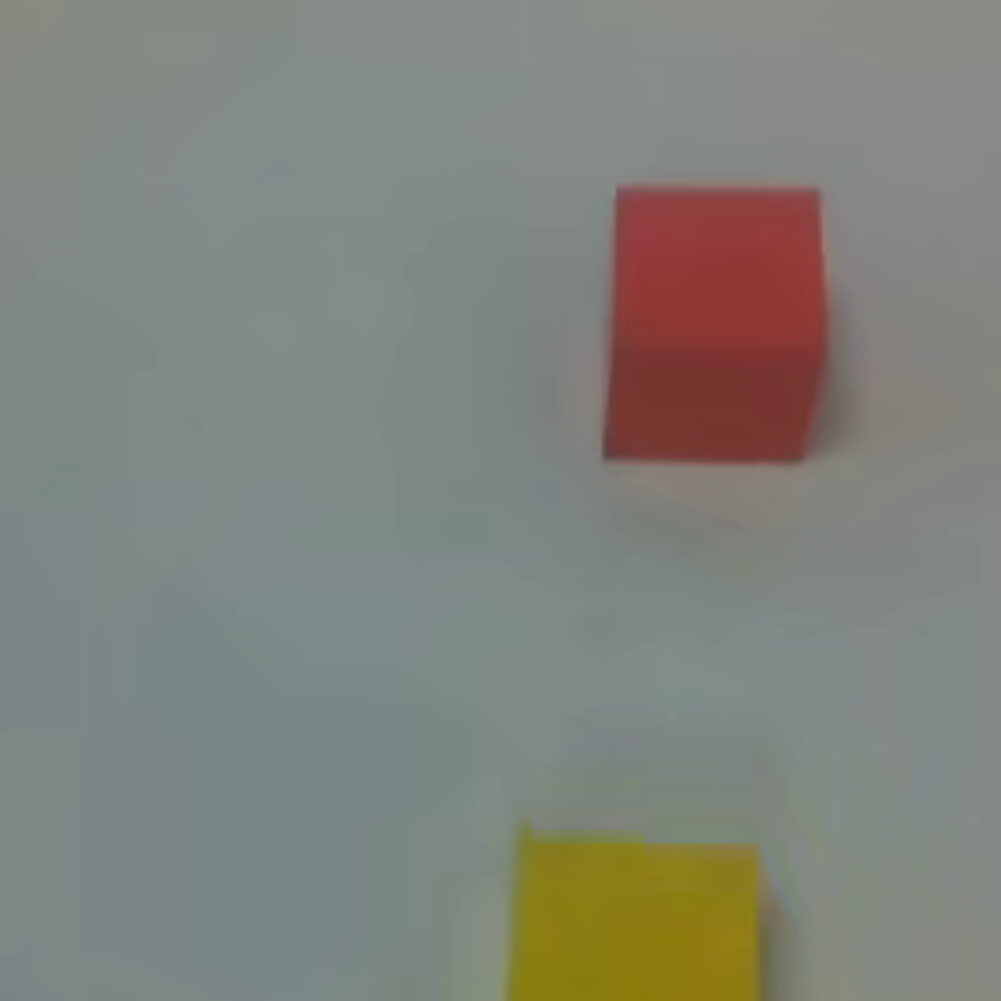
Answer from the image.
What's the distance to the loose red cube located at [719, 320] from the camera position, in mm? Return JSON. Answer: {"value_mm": 406}
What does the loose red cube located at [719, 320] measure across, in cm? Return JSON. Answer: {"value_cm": 4.1}
